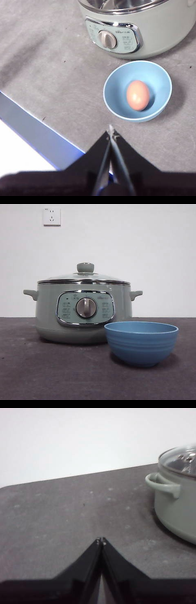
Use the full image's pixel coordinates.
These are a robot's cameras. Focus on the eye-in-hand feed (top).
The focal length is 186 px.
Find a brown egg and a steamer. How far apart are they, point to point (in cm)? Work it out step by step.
Brown egg: at (137, 94), depth ≈ 34.0 cm
Steamer: at (141, 29), depth ≈ 32.8 cm
Offset across the image ≈ 11.5 cm
Depth offset = 34.0 - 32.8 = 1.2 cm
Distance = √(offset across the image² + depth offset²) = √(11.5² + 1.2²) = 11.6 cm
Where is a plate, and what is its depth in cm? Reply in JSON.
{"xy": [118, 104], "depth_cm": 36.0}
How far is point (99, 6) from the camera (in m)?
0.425
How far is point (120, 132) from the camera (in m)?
0.357
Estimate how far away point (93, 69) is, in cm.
44.7
